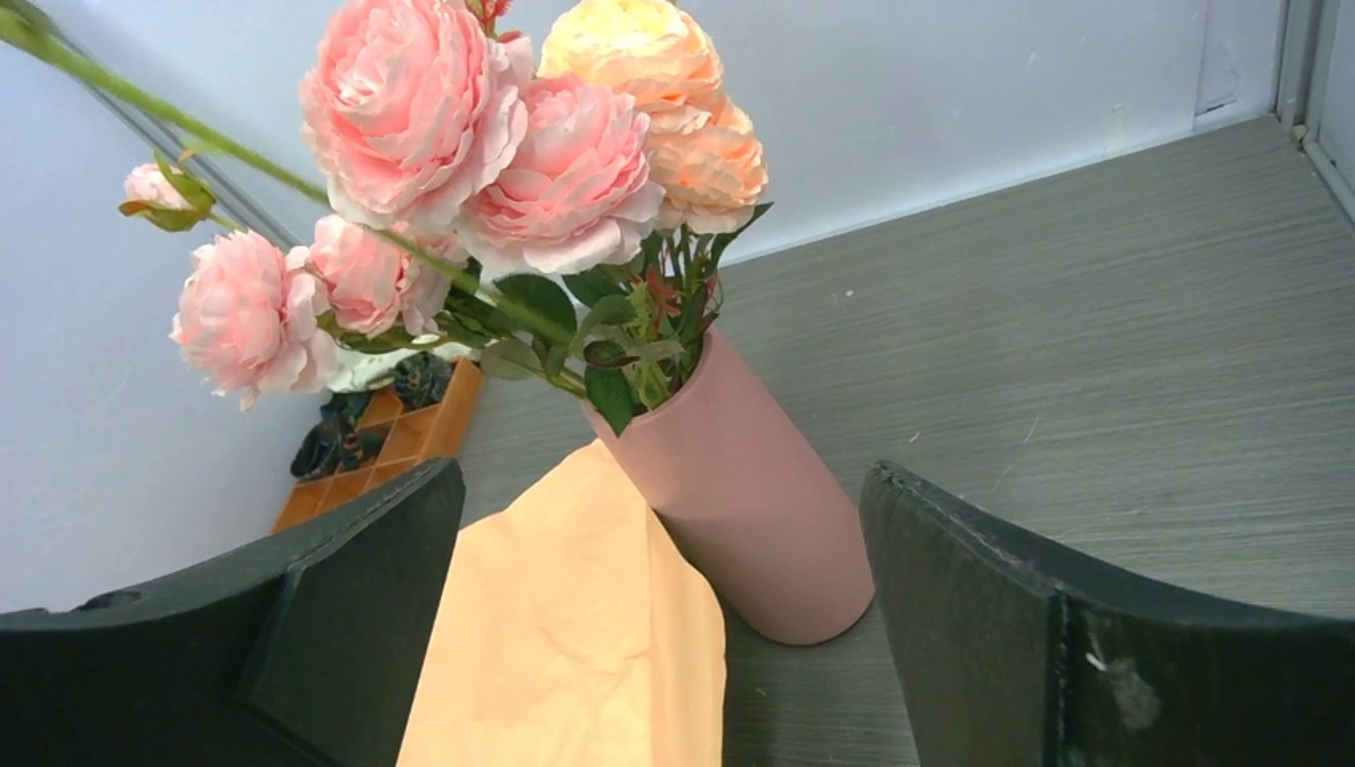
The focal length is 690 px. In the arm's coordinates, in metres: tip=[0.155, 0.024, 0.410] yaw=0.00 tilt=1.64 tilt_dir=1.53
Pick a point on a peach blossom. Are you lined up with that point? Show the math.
Peach blossom: pixel (251, 336)
Spot straight below the gripper: below the picture
Gap right in the picture: about -0.149 m
Gap up in the picture: about 0.096 m
Picture right, in the arm's axes = (cos(yaw), sin(yaw)) = (cos(0.00), sin(0.00)) = (1.000, 0.000)
Picture up, in the arm's axes = (-sin(yaw), cos(yaw)) = (0.000, 1.000)
Move = gap right * picture right + gap up * picture up = -0.149 * (1.000, 0.000) + 0.096 * (0.000, 1.000) = (-0.149, 0.096) m
Target = tip + move = (0.155, 0.024) + (-0.149, 0.096) = (0.006, 0.120) m
Distance to move = sqrt((-0.149)^2 + 0.096^2) = 0.177 m
Lined up (within 0.02 m)? 0.177 >= 0.02, so no
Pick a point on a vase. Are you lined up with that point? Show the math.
Vase: pixel (721, 464)
Spot straight below the gripper: below the picture
Gap right in the picture: about -0.058 m
Gap up in the picture: about 0.150 m
Picture right, in the arm's axes = (cos(yaw), sin(yaw)) = (cos(0.00), sin(0.00)) = (1.000, 0.000)
Picture up, in the arm's axes = (-sin(yaw), cos(yaw)) = (0.000, 1.000)
Move = gap right * picture right + gap up * picture up = -0.058 * (1.000, 0.000) + 0.150 * (0.000, 1.000) = (-0.058, 0.150) m
Target = tip + move = (0.155, 0.024) + (-0.058, 0.150) = (0.097, 0.174) m
Distance to move = sqrt((-0.058)^2 + 0.150^2) = 0.161 m
Lined up (within 0.02 m)? 0.161 >= 0.02, so no
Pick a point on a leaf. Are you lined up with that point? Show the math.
Leaf: pixel (609, 392)
Spot straight below the gripper: below the picture
Gap right in the picture: about -0.085 m
Gap up in the picture: about 0.153 m
Picture right, in the arm's axes = (cos(yaw), sin(yaw)) = (cos(0.00), sin(0.00)) = (1.000, 0.000)
Picture up, in the arm's axes = (-sin(yaw), cos(yaw)) = (0.000, 1.000)
Move = gap right * picture right + gap up * picture up = -0.085 * (1.000, 0.000) + 0.153 * (0.000, 1.000) = (-0.085, 0.153) m
Target = tip + move = (0.155, 0.024) + (-0.085, 0.153) = (0.070, 0.177) m
Distance to move = sqrt((-0.085)^2 + 0.153^2) = 0.175 m
Lined up (within 0.02 m)? 0.175 >= 0.02, so no
